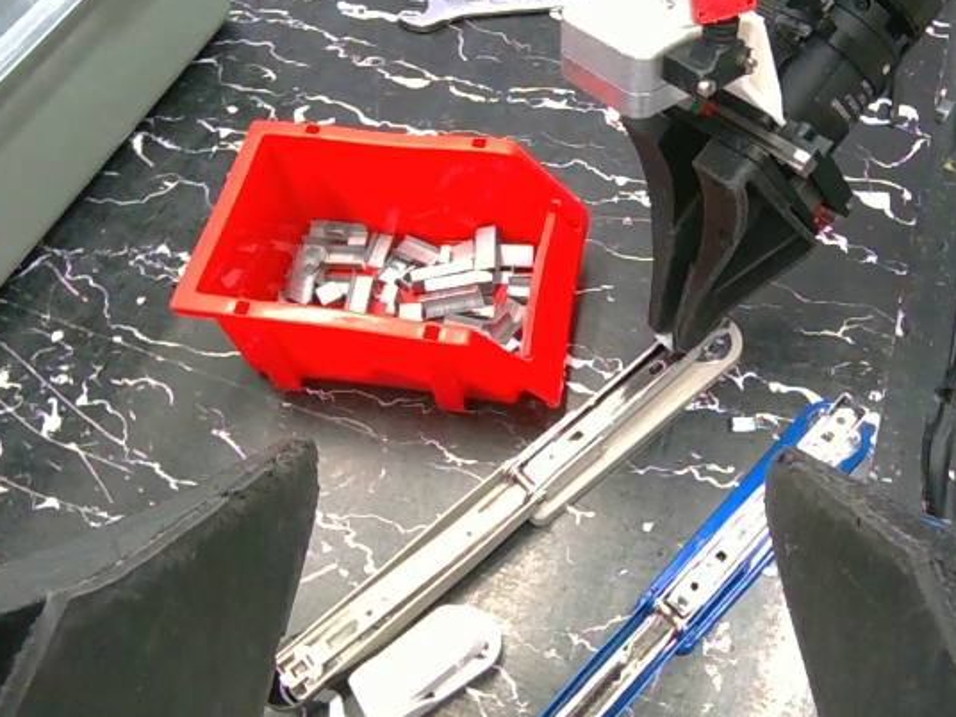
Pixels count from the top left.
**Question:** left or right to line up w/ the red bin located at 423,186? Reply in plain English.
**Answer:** The lateral correction needed for the red bin located at 423,186 is to the left.

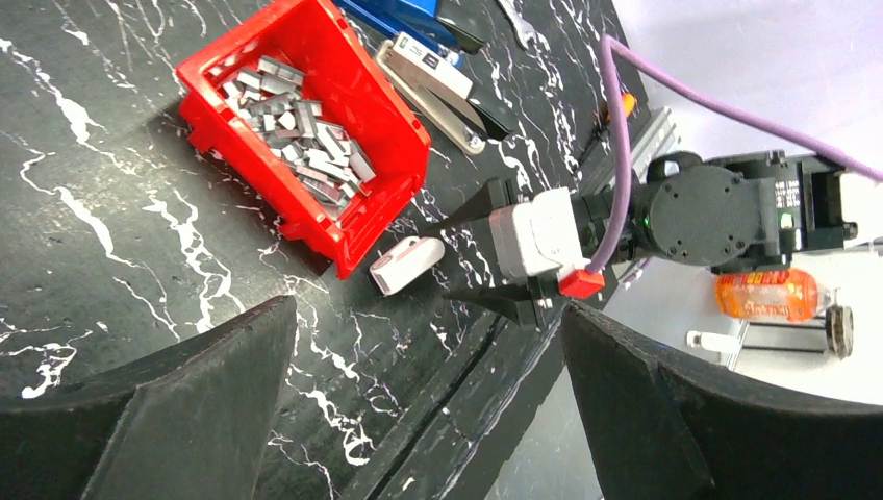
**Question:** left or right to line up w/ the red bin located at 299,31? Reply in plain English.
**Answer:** The lateral correction needed for the red bin located at 299,31 is to the left.

